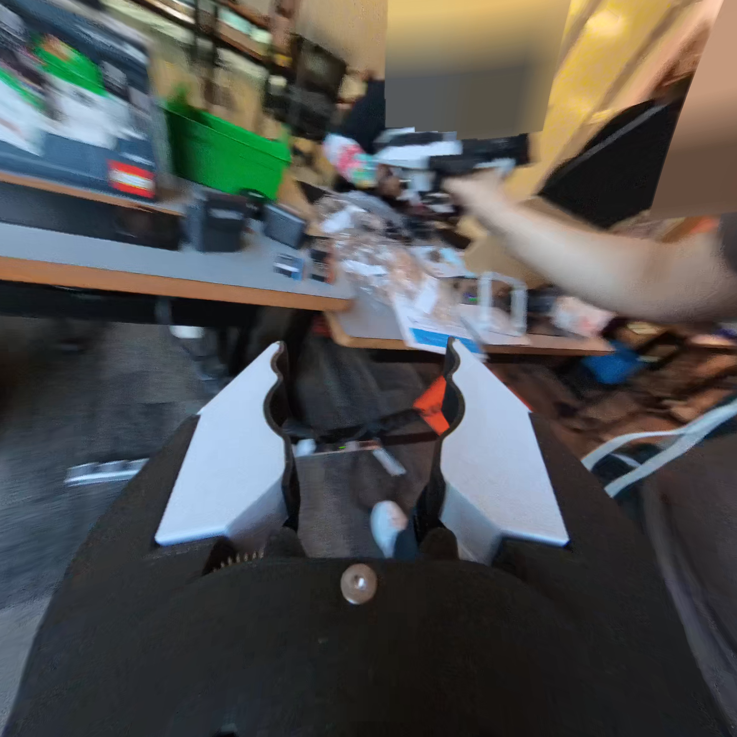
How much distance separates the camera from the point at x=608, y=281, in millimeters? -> 380 mm
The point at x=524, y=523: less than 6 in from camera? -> yes
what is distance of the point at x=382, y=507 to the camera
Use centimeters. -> 107.6 cm
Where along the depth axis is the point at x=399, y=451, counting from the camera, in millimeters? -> 1332 mm
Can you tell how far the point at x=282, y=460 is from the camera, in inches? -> 3.0 in
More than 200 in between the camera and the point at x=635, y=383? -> no
